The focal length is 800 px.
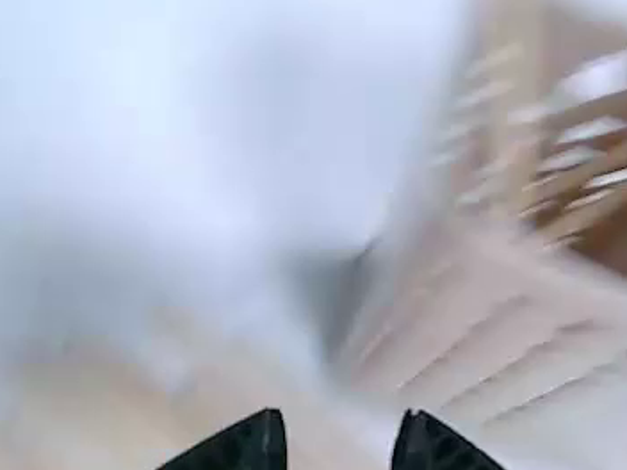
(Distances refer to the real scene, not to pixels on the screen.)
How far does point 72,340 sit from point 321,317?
94 mm

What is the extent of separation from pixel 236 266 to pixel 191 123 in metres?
0.07

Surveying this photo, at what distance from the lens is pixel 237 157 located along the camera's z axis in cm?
34.3

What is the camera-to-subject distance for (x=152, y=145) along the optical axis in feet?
1.12

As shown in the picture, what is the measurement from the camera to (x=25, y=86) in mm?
347

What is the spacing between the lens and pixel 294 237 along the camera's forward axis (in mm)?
328

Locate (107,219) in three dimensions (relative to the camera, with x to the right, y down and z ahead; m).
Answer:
(-0.081, -0.006, 0.320)

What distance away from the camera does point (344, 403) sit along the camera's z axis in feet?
0.97

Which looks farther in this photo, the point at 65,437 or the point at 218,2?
the point at 218,2

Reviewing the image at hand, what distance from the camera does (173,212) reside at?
0.33 metres

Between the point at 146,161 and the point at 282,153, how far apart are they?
0.06 m

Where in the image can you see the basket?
(594, 326)

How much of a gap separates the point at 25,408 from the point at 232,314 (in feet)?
0.27

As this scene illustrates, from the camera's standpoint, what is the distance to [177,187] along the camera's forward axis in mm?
332

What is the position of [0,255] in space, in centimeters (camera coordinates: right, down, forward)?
(-11.8, 0.8, 30.7)

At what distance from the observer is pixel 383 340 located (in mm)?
252
